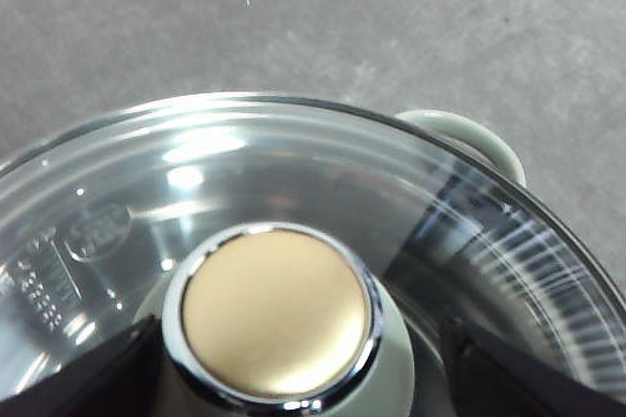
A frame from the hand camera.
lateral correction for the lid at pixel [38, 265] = Left.
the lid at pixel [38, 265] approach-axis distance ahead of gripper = 65 mm.
